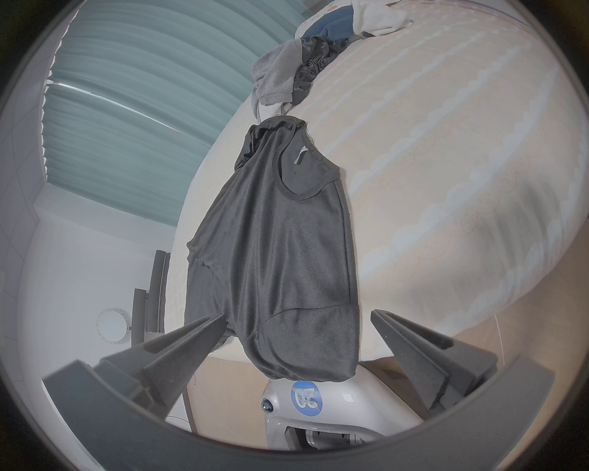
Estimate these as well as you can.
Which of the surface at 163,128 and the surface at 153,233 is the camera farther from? the surface at 153,233
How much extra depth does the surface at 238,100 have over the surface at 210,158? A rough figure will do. about 0.23m
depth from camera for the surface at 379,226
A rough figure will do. about 0.13m
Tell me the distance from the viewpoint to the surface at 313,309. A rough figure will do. about 0.15m
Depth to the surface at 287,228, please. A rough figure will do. about 0.21m
